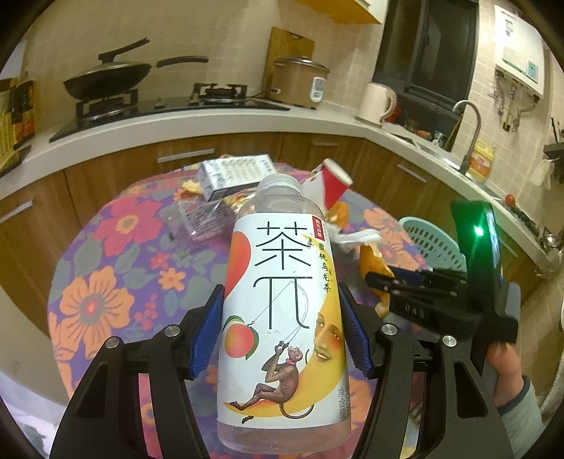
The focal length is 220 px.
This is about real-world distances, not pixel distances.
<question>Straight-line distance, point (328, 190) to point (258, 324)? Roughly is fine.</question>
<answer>9 inches.</answer>
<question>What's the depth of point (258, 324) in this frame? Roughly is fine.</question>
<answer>3 inches.</answer>
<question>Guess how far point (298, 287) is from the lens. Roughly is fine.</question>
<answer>4 inches.</answer>
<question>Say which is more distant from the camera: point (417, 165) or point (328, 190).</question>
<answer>Point (417, 165).</answer>
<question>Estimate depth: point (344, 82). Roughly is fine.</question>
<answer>43 inches.</answer>
